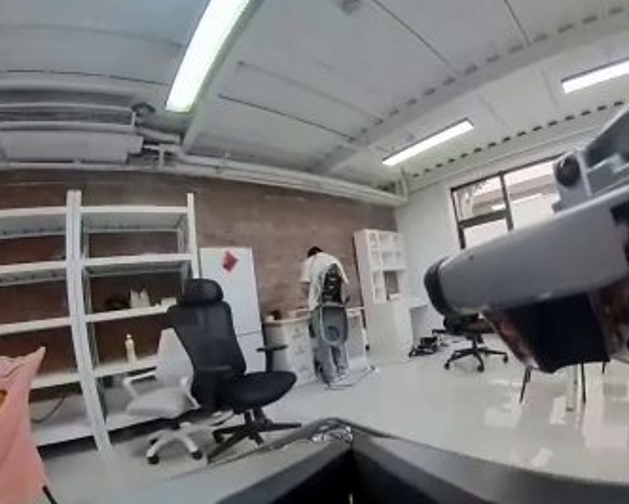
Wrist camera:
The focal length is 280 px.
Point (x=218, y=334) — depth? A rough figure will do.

around 67 in

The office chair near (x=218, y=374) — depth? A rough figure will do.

around 50 in

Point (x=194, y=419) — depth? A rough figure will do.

around 69 in

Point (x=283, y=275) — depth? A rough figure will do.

around 127 in

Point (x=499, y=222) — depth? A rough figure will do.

around 144 in

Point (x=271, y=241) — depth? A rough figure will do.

around 128 in

